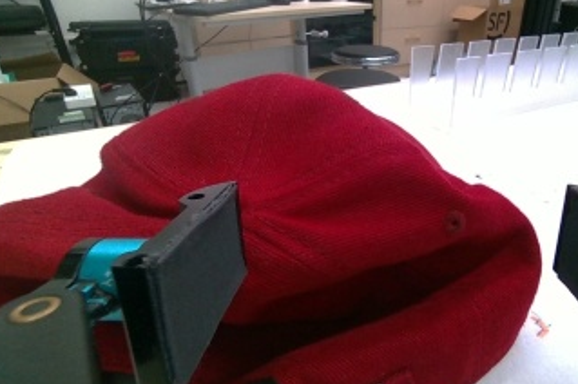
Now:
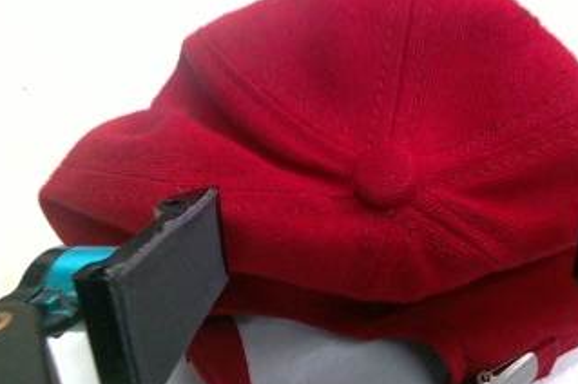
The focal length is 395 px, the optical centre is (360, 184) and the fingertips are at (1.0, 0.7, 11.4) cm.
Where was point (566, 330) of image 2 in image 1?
[415, 359]
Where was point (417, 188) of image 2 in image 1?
[244, 212]
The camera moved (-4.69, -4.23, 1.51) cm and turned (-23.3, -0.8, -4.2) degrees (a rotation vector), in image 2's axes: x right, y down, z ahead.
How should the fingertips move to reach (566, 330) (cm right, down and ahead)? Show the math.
Match in image 1: (415, 359)
Lens distortion: small
Without the rotation = (415, 359) rotated by (23.3, 0.8, 4.2) degrees = (409, 192)
Shift in x = 409 - 566 = -157 px
Pixels from centre = 409 - 360 = 49 px
Depth = (focal length × move right - pixels from centre × move ahead) / shift = (395 × (-4.69) - 49 × 1.51) / (-157) = (-1852.55 - 73.99) / (-157) = -1926.54 / (-157) = 12.3 cm
Right of the camera = (x - centre x) × depth / focal length = (566 - 360) × 12.3 / 395 = 6.4 cm
Down from the camera = (y - centre y) × depth / focal length = (330 - 184) × 12.3 / 395 = 4.5 cm
Offset = (right, down, depth) - fingertips = (6.4, 4.5, 12.3) - (1.0, 0.7, 11.4) = (5.4, 3.8, 0.9) cm
Between the fingers? no
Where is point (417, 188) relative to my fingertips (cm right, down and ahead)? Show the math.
Match in image 1: (244, 212)
Lens distortion: small
Without the rotation = (244, 212) rotated by (23.3, 0.8, 4.2) degrees = (248, 37)
Shift in x = 248 - 417 = -169 px
Pixels from centre = 248 - 360 = -112 px
Depth = (focal length × move right - pixels from centre × move ahead) / shift = (395 × (-4.69) - (-112) × 1.51) / (-169) = (-1852.55 - (-169.12)) / (-169) = -1683.43 / (-169) = 10.0 cm
Right of the camera = (x - centre x) × depth / focal length = (417 - 360) × 10.0 / 395 = 1.4 cm
Down from the camera = (y - centre y) × depth / focal length = (188 - 184) × 10.0 / 395 = 0.1 cm
Offset = (right, down, depth) - fingertips = (1.4, 0.1, 10.0) - (1.0, 0.7, 11.4) = (0.4, -0.6, -1.4) cm
Between the fingers? maybe
